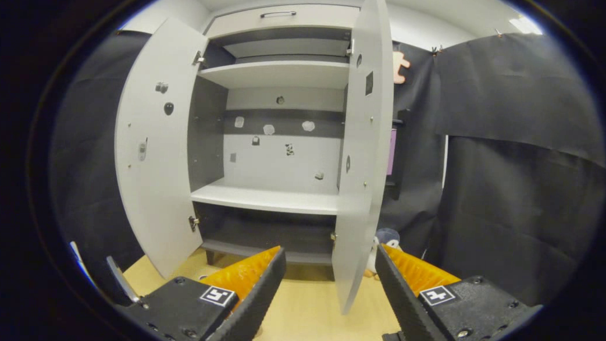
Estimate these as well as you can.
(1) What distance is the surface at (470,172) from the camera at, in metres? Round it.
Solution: 0.63 m
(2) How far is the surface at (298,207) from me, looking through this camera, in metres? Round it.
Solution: 0.50 m
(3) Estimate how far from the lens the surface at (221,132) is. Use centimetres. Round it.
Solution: 70 cm
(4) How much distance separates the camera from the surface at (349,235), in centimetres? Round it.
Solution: 32 cm
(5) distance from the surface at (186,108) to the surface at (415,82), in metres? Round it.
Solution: 1.13 m
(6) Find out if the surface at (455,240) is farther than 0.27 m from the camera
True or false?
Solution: true
